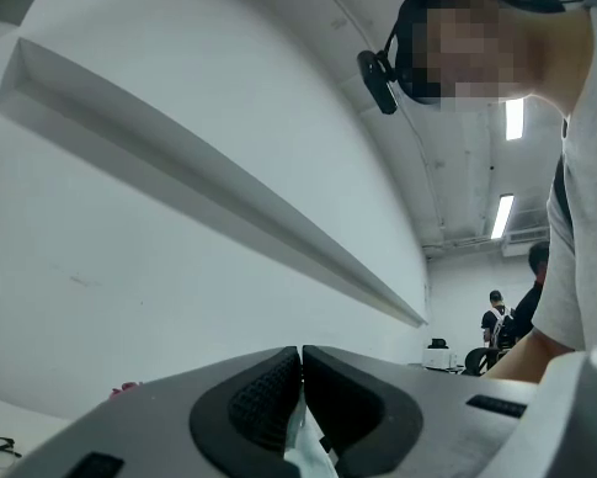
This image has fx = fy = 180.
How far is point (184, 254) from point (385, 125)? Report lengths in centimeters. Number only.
224.7
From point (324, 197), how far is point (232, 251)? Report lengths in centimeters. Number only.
48.7
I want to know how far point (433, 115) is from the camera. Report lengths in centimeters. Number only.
167.9
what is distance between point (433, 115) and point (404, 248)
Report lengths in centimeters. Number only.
165.2
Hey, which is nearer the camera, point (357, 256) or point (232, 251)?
point (232, 251)
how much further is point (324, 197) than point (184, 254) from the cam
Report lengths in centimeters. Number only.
35.2
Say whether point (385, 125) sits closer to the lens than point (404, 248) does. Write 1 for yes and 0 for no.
1
